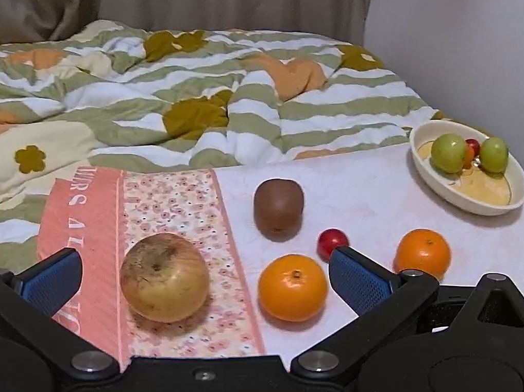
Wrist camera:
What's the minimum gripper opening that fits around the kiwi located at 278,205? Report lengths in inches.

2.0in

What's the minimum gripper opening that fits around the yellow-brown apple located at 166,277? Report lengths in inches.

2.7in

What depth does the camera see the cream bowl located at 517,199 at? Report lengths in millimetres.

395mm

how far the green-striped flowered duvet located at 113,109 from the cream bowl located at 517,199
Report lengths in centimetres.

83.7cm

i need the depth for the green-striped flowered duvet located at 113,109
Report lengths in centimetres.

89.8cm

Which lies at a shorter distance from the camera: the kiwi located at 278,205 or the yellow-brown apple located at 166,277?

The yellow-brown apple

